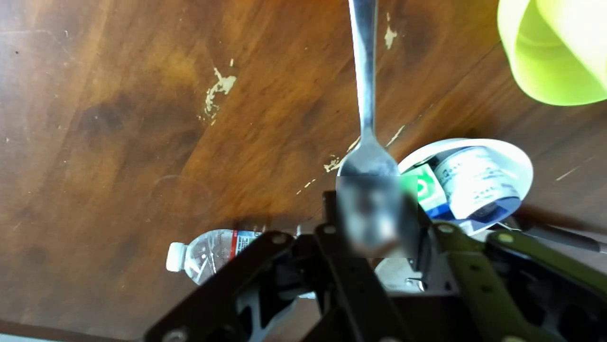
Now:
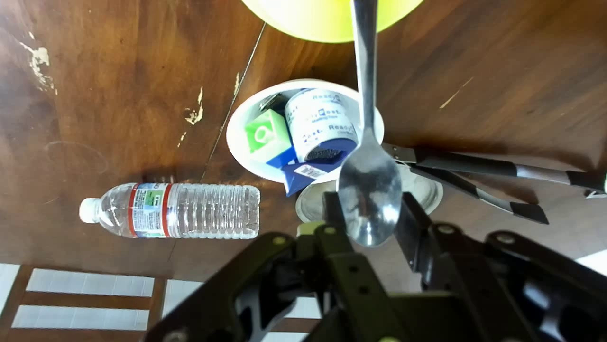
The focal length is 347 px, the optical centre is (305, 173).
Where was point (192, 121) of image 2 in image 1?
[329, 169]
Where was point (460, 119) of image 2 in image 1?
[566, 193]
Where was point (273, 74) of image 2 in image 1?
[432, 131]
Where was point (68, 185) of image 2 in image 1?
[148, 226]
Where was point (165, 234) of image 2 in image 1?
hidden
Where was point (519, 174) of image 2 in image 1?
[601, 251]
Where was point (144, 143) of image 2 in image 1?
[264, 187]
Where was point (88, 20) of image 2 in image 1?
[298, 56]
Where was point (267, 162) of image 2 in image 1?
hidden
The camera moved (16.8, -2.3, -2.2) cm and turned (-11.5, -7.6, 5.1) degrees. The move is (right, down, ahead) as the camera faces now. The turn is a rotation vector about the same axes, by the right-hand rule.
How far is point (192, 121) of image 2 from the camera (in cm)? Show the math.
In image 1: (329, 169)
Lens distortion: small
Corrected for the turn = (329, 169) rotated by (11.5, 7.6, -5.1) degrees = (374, 93)
Parallax in x = 374 − 192 = 182 px
Pixels from centre = 374 − 305 = 69 px
Depth = (focal length × move right − pixels from centre × move ahead) / parallax = (347 × 16.8 − 69 × (-2.2)) / 182 = (5829.6 − (-151.8)) / 182 = 5981.4 / 182 = 32.9 cm
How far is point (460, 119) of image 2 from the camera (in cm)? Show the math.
In image 1: (566, 193)
Lens distortion: small
Corrected for the turn = (566, 193) rotated by (11.5, 7.6, -5.1) degrees = (650, 92)
Parallax in x = 650 − 460 = 190 px
Pixels from centre = 650 − 305 = 345 px
Depth = (focal length × move right − pixels from centre × move ahead) / parallax = (347 × 16.8 − 345 × (-2.2)) / 190 = (5829.6 − (-759)) / 190 = 6588.6 / 190 = 34.7 cm
